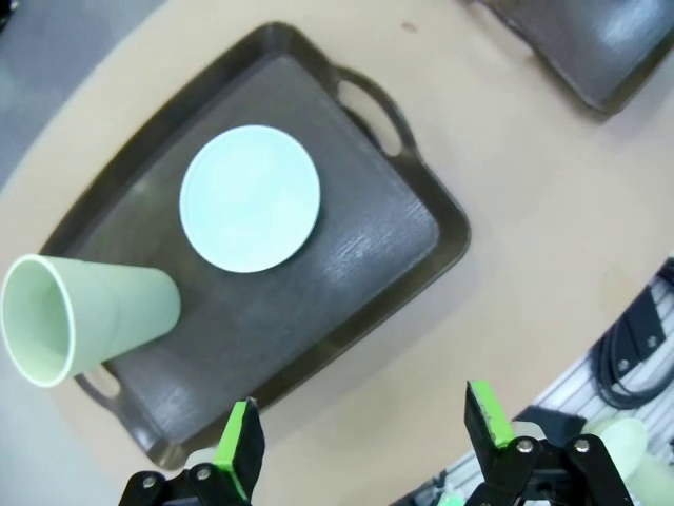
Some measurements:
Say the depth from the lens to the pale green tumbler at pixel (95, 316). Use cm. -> Roughly 21.0 centimetres
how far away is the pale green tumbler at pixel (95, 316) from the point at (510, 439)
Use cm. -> Roughly 23.5 centimetres
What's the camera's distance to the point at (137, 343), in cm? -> Roughly 28.5 centimetres
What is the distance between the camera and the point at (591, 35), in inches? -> Roughly 11.8 inches
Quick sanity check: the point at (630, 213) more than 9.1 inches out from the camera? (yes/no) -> Yes
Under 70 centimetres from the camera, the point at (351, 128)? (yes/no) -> Yes
